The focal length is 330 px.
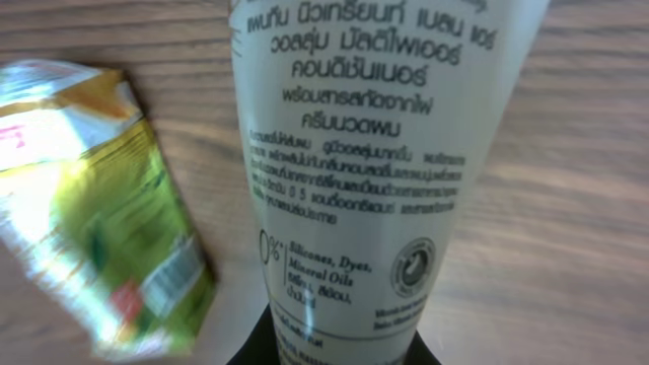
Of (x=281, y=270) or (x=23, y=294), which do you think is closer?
(x=281, y=270)

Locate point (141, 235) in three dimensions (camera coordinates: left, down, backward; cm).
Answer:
(8.3, 2.4, -14.8)

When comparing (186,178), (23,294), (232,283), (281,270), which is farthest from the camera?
(23,294)

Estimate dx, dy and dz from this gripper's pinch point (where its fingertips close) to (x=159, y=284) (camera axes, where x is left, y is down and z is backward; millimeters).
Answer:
(76, 13, -56)

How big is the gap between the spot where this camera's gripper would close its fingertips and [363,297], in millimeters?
43

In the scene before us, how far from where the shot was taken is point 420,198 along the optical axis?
53mm

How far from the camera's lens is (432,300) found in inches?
7.01

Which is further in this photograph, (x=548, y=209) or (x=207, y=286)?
(x=207, y=286)

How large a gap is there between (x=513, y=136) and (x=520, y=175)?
0.062 ft

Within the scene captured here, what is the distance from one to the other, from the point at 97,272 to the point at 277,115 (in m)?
0.12

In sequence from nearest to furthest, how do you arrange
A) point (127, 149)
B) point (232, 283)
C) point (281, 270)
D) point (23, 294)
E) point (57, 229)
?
point (281, 270)
point (57, 229)
point (127, 149)
point (232, 283)
point (23, 294)

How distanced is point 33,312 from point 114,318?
0.16m

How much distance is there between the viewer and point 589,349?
0.585 feet

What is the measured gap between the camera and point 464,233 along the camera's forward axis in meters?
0.16

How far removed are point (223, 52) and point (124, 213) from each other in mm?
81

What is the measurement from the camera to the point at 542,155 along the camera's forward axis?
5.39 inches

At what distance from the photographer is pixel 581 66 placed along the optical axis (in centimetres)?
12.1

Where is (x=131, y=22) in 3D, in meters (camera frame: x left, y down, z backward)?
(0.081, -0.067, -0.135)

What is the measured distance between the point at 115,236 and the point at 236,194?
5.4cm

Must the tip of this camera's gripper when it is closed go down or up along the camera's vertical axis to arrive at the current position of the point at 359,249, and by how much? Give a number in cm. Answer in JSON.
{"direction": "up", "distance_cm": 2.3}

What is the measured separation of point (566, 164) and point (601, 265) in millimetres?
59

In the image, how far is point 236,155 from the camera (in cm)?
15.5

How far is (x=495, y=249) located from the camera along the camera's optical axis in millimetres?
159

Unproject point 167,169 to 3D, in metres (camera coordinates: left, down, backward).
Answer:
(0.079, -0.007, -0.164)

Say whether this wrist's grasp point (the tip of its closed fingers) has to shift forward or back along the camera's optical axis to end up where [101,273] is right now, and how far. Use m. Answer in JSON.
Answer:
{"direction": "forward", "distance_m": 0.033}

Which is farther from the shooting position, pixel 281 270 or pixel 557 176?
pixel 557 176

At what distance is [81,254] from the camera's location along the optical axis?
122 millimetres
